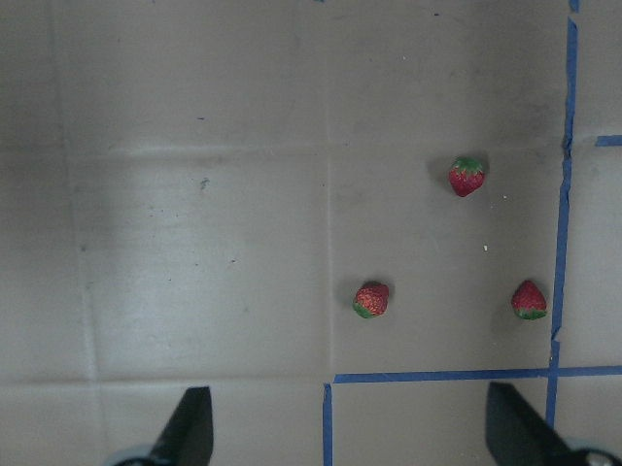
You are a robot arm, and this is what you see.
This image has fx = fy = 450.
Euclidean distance to the small red strawberry near (372,296) from fingertips	257 mm
